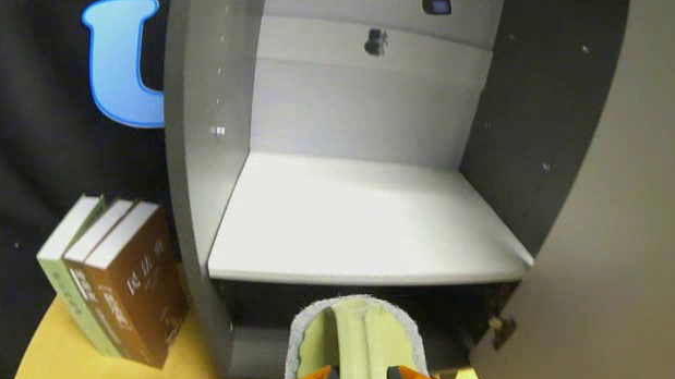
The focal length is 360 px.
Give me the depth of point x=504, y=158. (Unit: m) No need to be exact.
The camera is 0.46 m from point x=504, y=158.
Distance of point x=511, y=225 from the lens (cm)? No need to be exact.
Point x=511, y=225 sits about 43 cm away.
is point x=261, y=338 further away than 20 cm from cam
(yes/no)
yes
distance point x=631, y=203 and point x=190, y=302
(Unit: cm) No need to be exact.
Around 69 cm, point to point.
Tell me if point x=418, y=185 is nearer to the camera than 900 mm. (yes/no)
yes
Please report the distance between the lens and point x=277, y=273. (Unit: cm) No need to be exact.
About 31 cm from the camera.
